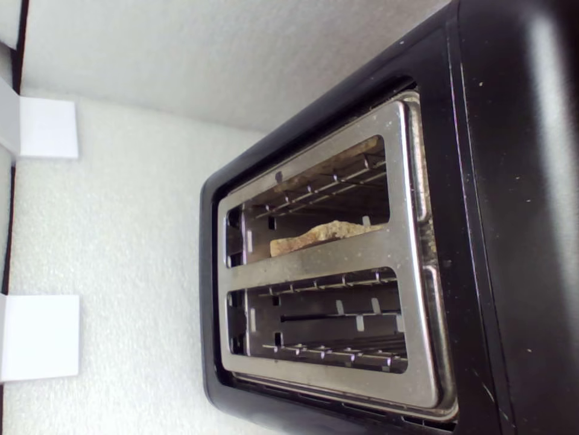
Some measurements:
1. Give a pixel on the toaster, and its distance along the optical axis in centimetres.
534,212, 15.9 centimeters
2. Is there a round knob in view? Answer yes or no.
no
